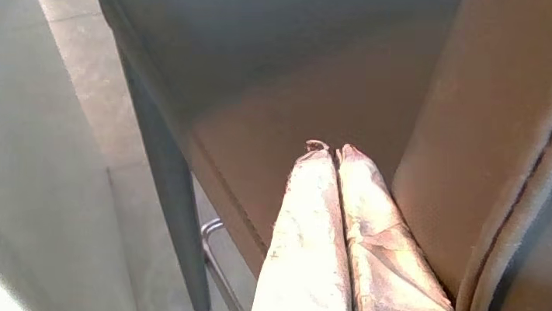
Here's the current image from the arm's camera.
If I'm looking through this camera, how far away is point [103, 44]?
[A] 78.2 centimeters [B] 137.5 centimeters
[B] 137.5 centimeters
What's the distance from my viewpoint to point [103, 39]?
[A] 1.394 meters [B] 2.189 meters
[A] 1.394 meters
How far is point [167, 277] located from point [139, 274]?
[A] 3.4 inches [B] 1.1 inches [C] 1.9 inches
[C] 1.9 inches
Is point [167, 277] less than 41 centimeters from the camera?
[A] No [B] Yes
[A] No
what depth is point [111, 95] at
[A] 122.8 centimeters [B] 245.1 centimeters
[A] 122.8 centimeters
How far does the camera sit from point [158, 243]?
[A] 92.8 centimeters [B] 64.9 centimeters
[A] 92.8 centimeters
